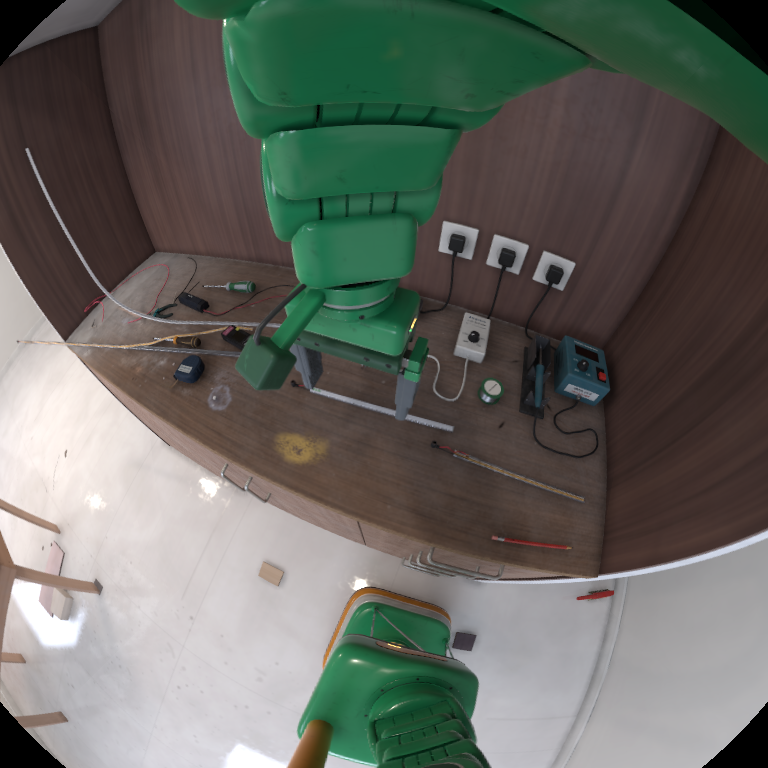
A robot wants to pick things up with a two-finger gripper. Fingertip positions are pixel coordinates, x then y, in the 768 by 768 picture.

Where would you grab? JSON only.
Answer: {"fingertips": [[475, 385], [503, 401]]}

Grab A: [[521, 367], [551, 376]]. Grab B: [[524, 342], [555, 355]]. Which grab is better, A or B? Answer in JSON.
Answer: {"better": "A", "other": "off_balance"}

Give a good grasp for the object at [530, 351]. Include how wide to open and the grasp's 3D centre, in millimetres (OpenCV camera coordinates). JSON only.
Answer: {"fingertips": [[519, 373], [552, 386]], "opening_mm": 89, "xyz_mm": [351, -10, 634]}

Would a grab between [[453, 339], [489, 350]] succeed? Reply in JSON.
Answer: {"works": true}

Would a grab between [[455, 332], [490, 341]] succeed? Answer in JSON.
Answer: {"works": true}

